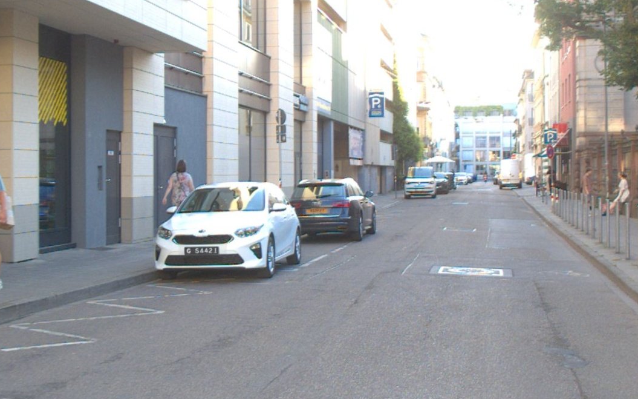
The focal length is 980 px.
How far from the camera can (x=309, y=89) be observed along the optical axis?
40.6 meters

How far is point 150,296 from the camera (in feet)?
41.2

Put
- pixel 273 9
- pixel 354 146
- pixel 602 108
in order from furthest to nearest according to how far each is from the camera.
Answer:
1. pixel 354 146
2. pixel 602 108
3. pixel 273 9

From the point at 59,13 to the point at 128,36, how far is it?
9.21ft

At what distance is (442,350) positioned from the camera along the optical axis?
883 centimetres

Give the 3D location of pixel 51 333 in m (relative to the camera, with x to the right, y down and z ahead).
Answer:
(-2.64, 1.26, 9.54)

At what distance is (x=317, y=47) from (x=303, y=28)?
1202 mm

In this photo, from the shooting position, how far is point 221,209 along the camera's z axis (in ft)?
50.1

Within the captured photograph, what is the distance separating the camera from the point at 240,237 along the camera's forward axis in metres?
14.4

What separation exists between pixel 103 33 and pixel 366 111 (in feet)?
138

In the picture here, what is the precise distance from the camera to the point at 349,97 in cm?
5273

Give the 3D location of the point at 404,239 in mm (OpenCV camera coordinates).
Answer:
(1981, 887, 23060)

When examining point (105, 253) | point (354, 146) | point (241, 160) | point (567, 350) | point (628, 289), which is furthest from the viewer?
point (354, 146)

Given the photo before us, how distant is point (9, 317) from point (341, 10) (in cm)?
4211

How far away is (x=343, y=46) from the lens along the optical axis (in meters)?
50.8

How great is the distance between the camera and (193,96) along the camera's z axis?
2462cm

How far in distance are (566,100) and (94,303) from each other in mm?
50468

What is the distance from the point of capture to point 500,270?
15950 mm

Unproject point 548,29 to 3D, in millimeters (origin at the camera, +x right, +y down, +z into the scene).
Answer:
(8468, -5980, 36622)

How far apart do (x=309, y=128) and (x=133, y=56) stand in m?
21.0

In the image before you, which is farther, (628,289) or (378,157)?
(378,157)

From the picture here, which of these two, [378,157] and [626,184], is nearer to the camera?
[626,184]

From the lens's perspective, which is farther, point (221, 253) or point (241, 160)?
point (241, 160)
